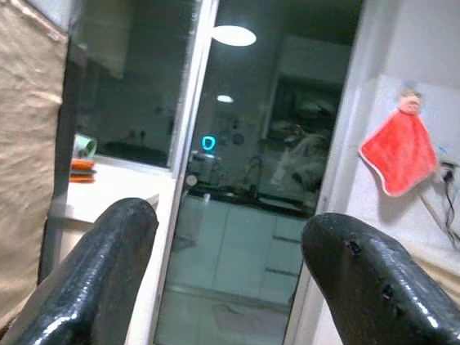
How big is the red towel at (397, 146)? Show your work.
Real size ≈ 20.8 cm
Edge pixels: (382, 124), (420, 181)
Size in the image = √((420 - 382)² + (181 - 124)²) = 69 px
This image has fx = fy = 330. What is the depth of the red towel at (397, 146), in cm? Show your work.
Distance from the camera = focal length · real size / size in the image = 330 · 20.8 / 69 = 99.5 cm
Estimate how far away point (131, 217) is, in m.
0.08
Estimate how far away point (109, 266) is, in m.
0.07
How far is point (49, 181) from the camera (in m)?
0.50
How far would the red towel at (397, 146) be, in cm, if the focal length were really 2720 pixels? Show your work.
Distance from the camera = focal length · real size / size in the image = 2720 · 20.8 / 69 = 819.9 cm
